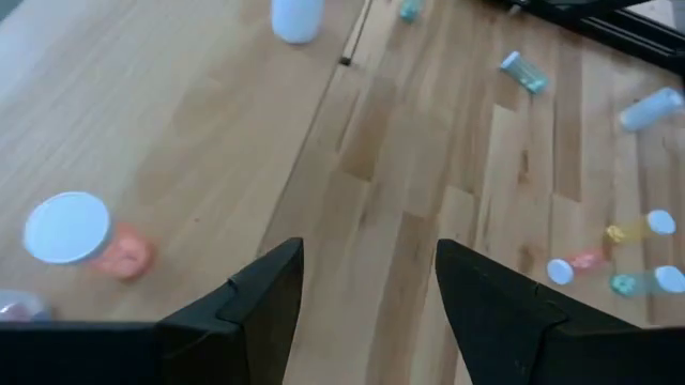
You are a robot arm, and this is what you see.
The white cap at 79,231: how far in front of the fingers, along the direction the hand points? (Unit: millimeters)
13 mm or so.

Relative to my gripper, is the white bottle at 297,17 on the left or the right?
Left!

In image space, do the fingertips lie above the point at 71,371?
Yes.

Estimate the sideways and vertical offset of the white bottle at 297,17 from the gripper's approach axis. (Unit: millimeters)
Move the gripper 43 mm to the left and 89 mm up.

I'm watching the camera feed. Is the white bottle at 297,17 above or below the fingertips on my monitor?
In the 2D image, the white bottle at 297,17 is above the fingertips.

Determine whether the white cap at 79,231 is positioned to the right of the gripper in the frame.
No.

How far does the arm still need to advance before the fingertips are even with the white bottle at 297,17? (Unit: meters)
Roughly 0.161 m ahead of the tips.

